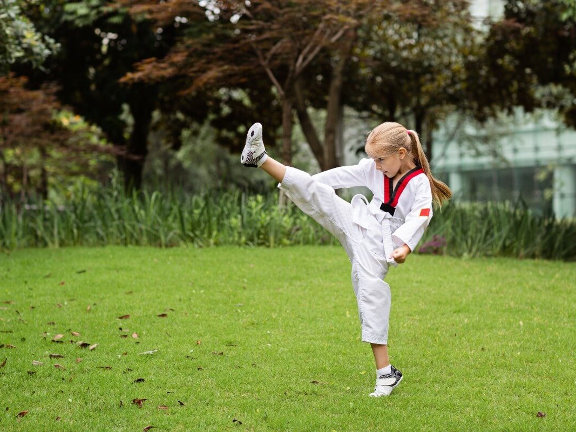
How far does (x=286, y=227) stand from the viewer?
29.6 ft

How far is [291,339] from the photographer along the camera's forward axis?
498cm

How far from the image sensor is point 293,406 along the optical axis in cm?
368

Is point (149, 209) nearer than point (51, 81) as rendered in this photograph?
Yes

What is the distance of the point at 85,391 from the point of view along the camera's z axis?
12.7ft

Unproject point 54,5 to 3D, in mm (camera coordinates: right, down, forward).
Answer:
(-3913, -3529, 10957)

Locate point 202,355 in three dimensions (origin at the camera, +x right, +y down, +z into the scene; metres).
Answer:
(-0.60, 0.98, 4.62)

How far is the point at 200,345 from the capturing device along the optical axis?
4826 mm

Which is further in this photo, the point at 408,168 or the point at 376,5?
the point at 376,5

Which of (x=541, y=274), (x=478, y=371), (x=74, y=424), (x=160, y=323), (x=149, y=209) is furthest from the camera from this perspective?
(x=149, y=209)

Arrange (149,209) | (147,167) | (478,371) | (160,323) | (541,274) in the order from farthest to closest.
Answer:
(147,167) > (149,209) > (541,274) > (160,323) > (478,371)

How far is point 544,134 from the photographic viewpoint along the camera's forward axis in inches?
1211

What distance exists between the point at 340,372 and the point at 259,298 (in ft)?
6.69

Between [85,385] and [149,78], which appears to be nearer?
[85,385]

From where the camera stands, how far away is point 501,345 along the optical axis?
486 centimetres

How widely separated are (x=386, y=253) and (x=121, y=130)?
9.99 meters

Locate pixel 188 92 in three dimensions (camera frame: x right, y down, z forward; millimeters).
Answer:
(-1580, -1952, 10363)

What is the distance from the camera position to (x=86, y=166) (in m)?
11.2

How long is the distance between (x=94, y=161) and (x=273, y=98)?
391 centimetres

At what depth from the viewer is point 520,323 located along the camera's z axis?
5.49 meters

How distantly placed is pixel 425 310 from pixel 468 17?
705cm

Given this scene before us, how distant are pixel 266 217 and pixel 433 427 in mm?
5601

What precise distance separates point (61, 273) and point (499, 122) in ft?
68.4
